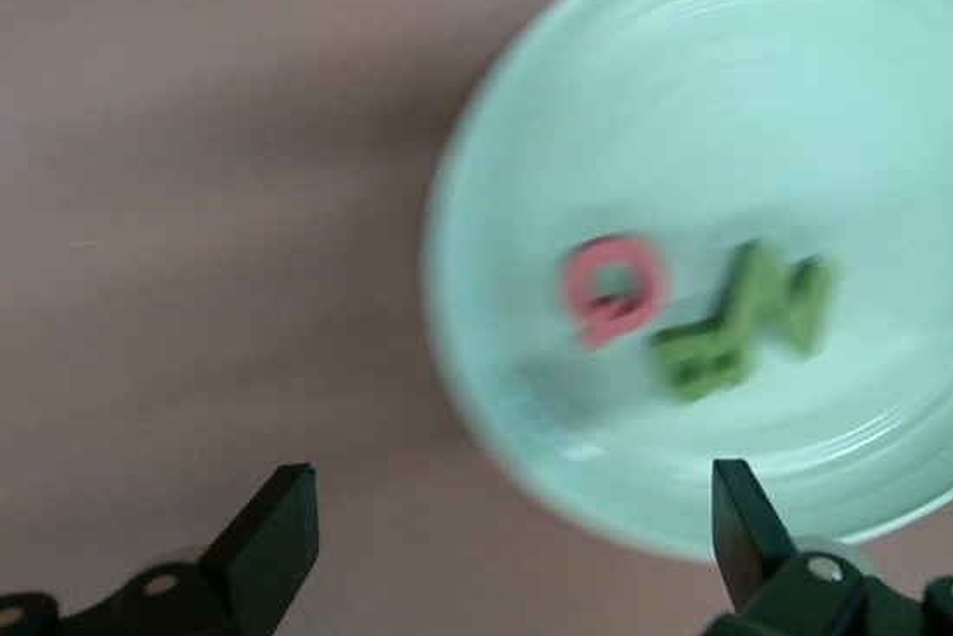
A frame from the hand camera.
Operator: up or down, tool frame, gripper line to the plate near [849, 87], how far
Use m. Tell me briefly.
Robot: 0.097 metres up relative to the gripper axis.
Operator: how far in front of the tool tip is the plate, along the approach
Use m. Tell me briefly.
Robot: Approx. 0.042 metres.
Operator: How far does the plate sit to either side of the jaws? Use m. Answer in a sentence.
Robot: That's 0.096 metres to the right.
